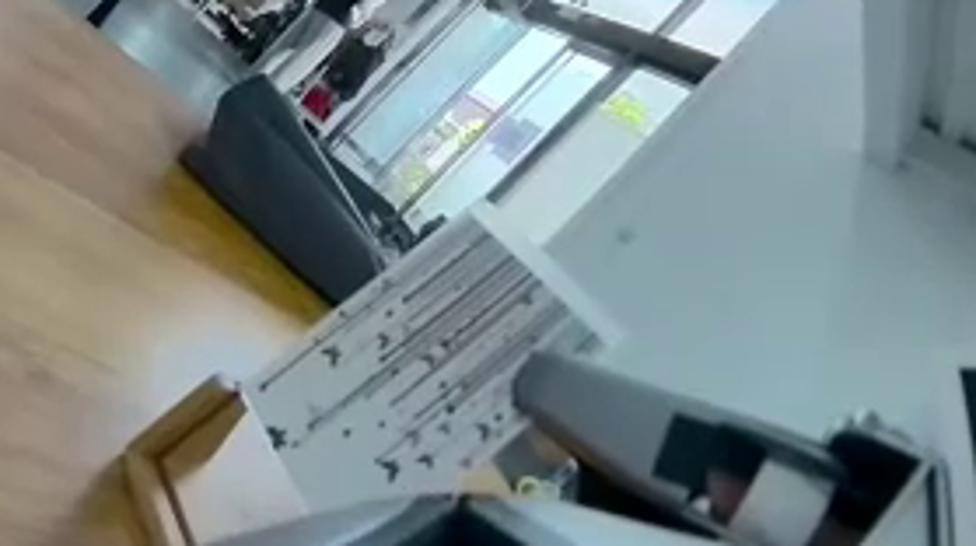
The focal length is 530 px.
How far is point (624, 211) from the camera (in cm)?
295.8
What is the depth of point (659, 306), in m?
2.58
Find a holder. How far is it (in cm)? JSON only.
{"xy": [173, 463], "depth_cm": 21.2}
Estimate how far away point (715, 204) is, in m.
2.66
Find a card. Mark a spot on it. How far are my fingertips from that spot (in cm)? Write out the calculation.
Where the fingertips would meet: pixel (474, 477), depth ≈ 11.0 cm
Card: pixel (414, 348), depth ≈ 20.5 cm
Forward = object depth - fingertip depth = 20.5 - 11.0 = 9.5 cm
Right of the fingertips ≈ -1.7 cm
Down from the fingertips ≈ -0.8 cm
Total distance = √(forward² + right² + down²) = √(9.5² + (-1.7)² + (-0.8)²) = 9.7 cm
